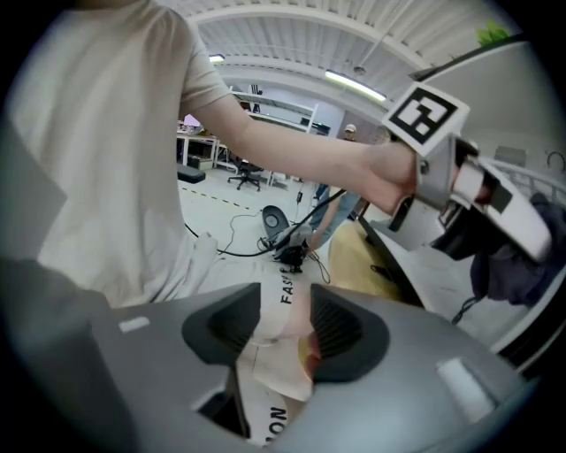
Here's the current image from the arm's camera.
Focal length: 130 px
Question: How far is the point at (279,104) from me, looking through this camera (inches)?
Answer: 94.5 inches

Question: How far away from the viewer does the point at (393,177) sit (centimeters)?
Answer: 10.8 centimeters

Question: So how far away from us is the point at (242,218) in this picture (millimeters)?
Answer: 1590 millimeters

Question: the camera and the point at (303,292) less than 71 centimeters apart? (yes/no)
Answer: yes

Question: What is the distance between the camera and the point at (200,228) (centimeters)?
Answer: 122.1 centimeters

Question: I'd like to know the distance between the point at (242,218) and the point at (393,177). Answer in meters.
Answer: 1.604 meters

